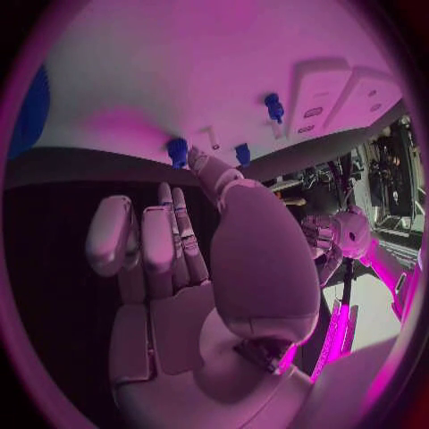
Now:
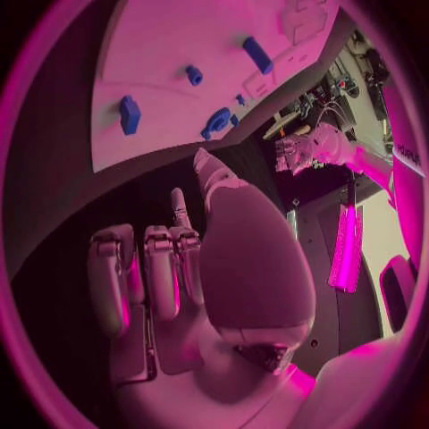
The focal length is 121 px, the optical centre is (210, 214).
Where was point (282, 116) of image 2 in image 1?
[284, 180]
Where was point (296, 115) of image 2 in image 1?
[297, 184]
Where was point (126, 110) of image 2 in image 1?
moved
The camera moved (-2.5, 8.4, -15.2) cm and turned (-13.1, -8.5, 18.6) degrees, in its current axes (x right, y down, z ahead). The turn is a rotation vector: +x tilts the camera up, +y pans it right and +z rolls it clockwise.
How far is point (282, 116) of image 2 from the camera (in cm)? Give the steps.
In image 1: (284, 180)
Lens distortion: too large to triangulate
Depth by eye ~ 118.5 cm
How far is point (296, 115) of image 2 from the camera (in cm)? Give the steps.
In image 1: (297, 184)
Lens distortion: too large to triangulate
Depth by eye ~ 106.5 cm
